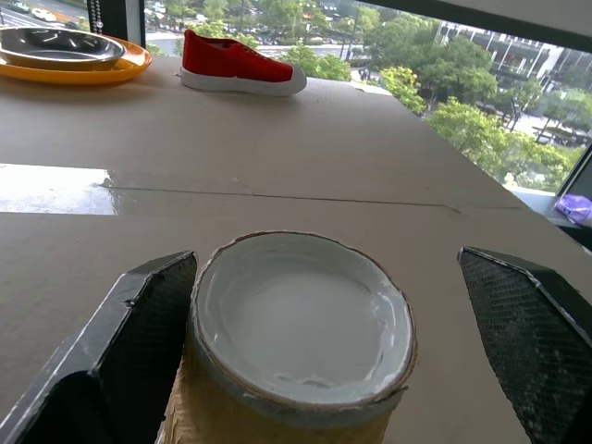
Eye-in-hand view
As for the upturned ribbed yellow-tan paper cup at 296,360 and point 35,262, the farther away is point 35,262.
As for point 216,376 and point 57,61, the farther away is point 57,61.
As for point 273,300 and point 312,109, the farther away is point 312,109.
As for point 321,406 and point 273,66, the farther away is point 273,66.
